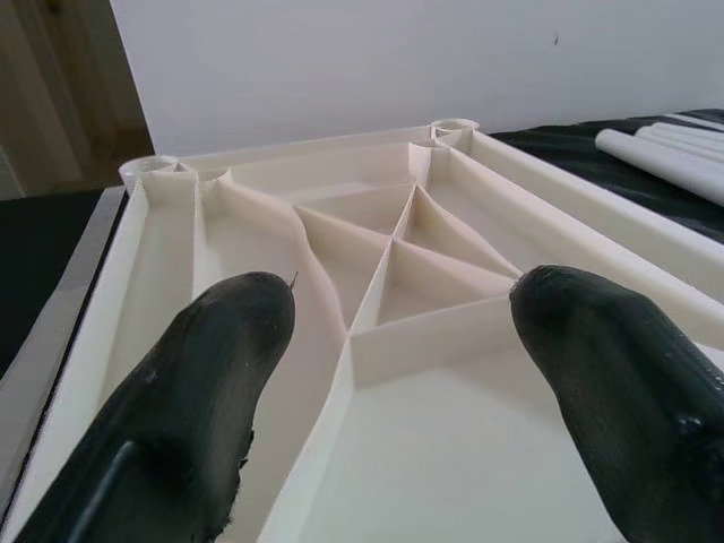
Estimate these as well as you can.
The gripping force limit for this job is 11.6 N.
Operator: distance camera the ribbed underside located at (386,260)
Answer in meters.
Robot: 0.27 m
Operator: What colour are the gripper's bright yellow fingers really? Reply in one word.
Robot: Black
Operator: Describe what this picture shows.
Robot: Two dark gripper fingers reach over a white ribbed plastic panel with round corner sockets, with white rods on a black surface to the right and a pale wall behind.
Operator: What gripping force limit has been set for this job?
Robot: The gripping force limit is 11.6 N.
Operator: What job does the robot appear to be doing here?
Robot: It seems to be assembling a piece of white plastic furniture, with a ribbed panel and loose white tubes nearby.
